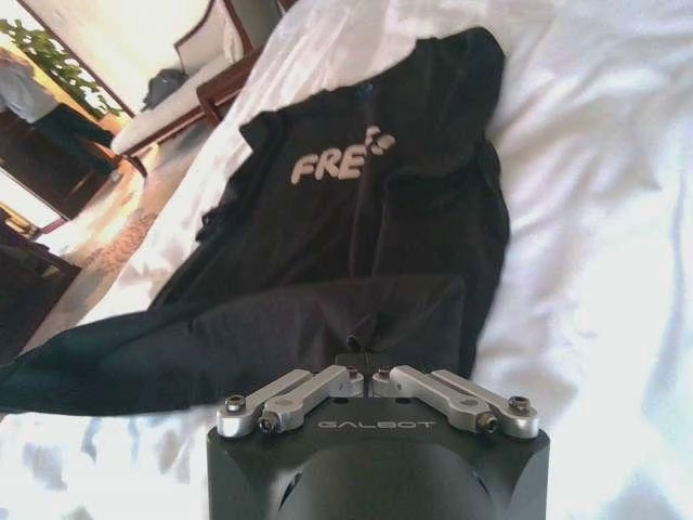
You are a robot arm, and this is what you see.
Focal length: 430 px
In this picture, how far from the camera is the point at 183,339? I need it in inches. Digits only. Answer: 14.7
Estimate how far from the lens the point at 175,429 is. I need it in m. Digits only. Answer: 0.374
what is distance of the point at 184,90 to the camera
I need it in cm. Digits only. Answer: 329.6
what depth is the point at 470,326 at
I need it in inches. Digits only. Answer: 11.7
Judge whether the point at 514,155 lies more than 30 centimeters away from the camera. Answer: yes
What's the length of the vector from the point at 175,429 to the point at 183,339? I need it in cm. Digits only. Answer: 8.0
